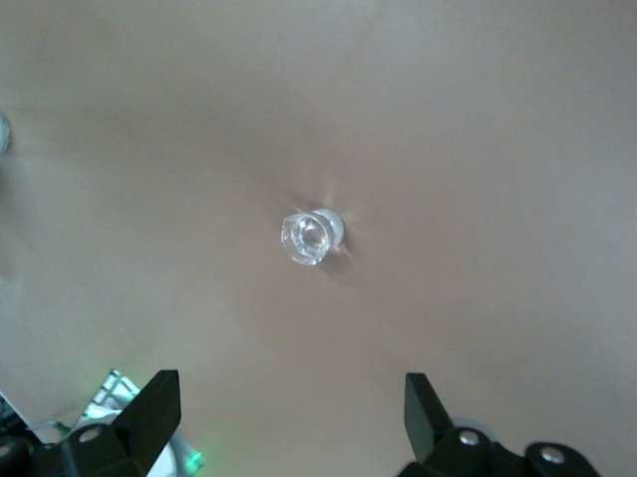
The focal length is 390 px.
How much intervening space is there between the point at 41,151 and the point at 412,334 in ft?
1.819

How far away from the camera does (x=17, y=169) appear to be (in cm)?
56.0

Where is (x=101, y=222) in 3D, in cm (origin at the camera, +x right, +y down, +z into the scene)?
(-30.2, -2.5, 52.5)

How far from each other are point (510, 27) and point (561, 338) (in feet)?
0.926

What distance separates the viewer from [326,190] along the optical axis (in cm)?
40.6

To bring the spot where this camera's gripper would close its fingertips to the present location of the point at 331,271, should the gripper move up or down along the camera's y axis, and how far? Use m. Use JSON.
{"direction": "up", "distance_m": 0.025}

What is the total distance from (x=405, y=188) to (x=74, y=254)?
1.583 feet

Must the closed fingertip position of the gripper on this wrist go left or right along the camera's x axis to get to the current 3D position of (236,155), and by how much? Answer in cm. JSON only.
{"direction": "left", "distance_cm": 8.5}

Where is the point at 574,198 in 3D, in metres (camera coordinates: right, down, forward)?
(0.220, -0.036, 0.331)

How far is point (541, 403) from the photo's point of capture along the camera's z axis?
377mm

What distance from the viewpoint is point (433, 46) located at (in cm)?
34.4

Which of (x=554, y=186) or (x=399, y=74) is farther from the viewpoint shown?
(x=399, y=74)

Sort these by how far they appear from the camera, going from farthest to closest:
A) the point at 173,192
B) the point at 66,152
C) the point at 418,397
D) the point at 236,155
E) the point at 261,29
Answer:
the point at 66,152
the point at 173,192
the point at 236,155
the point at 261,29
the point at 418,397

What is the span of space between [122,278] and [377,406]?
14.93 inches

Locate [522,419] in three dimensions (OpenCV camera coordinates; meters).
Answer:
(0.203, 0.182, 0.386)

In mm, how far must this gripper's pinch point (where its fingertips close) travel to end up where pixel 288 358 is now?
316

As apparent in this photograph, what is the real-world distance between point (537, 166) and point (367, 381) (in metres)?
0.282

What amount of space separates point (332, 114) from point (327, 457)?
40.9cm

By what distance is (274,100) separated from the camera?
1.329ft

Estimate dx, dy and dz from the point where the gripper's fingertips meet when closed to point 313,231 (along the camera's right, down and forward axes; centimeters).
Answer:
(0.3, -6.9, 22.3)

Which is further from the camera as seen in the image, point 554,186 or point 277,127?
point 277,127

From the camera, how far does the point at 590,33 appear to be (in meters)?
0.304

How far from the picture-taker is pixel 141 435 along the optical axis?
11.7cm

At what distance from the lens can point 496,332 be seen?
0.377m

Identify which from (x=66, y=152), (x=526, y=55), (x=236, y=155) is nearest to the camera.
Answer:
(x=526, y=55)

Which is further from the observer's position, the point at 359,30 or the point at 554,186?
the point at 359,30

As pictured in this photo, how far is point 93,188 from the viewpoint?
517 mm
